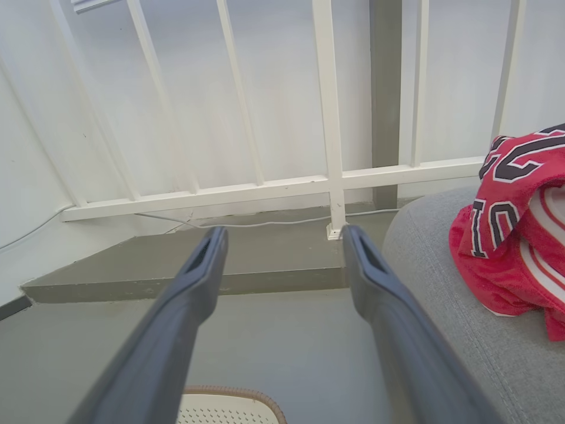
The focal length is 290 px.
1. Nearer to camera: the seat at x=457, y=329, or the clothing at x=550, y=218?
a. the seat b. the clothing
b.
2. Nearer to camera: pixel x=515, y=186, or pixel x=350, y=337?
a. pixel x=350, y=337 b. pixel x=515, y=186
b.
3. Nearer to camera: pixel x=322, y=199, or pixel x=515, y=343?
a. pixel x=322, y=199 b. pixel x=515, y=343
b.
4. how far away is pixel x=26, y=191 from the camera in this shot
a. 503 mm b. 310 mm c. 815 mm
c.
5. At what distance from the camera does pixel x=74, y=166 appear?
a. 874 mm b. 1732 mm
a.
6. Find the distance between pixel x=30, y=231 and the camera.
a. 852 mm b. 1604 mm c. 3017 mm
a.
